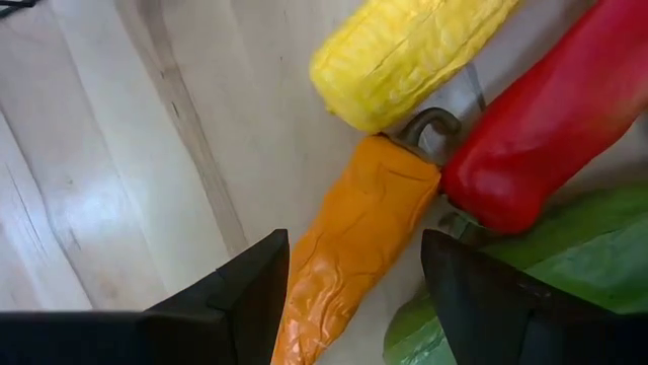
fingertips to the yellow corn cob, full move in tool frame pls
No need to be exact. right: 14 millimetres, then up: 60 millimetres, then forward: 11 millimetres
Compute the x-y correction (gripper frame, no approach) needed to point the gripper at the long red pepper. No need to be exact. right: 56 millimetres, then up: 42 millimetres
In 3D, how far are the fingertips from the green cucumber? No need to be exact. about 74 millimetres
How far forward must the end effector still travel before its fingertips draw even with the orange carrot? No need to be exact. about 9 millimetres
